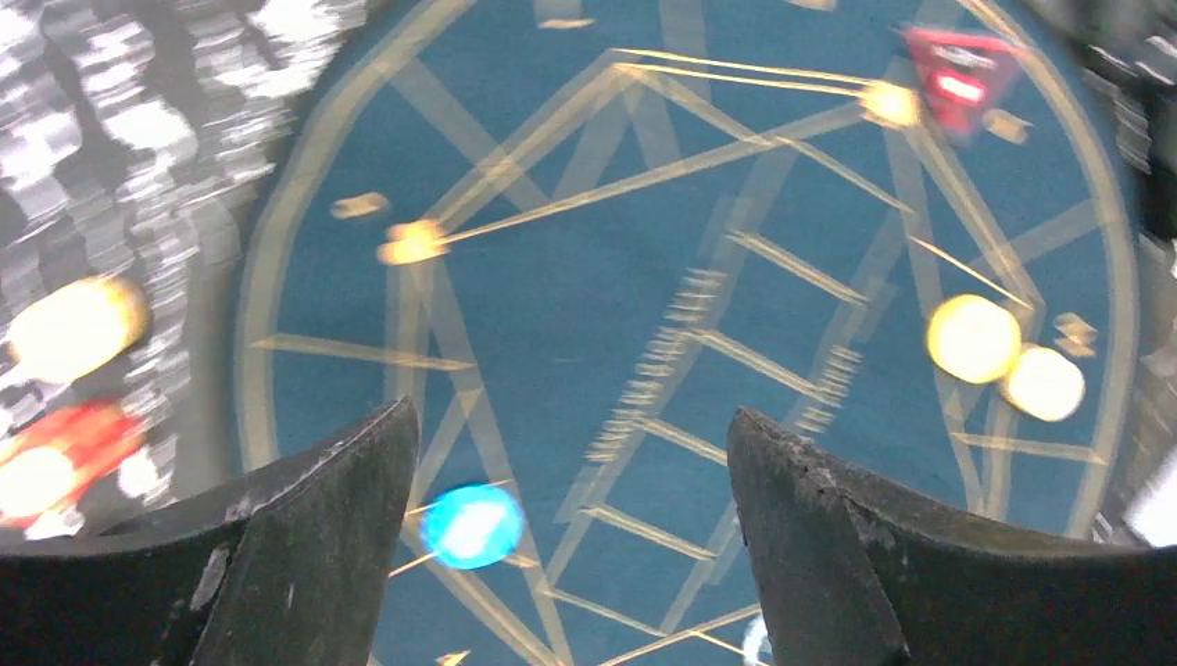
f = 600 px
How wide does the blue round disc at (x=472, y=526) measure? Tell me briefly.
My estimate is 2.3in.
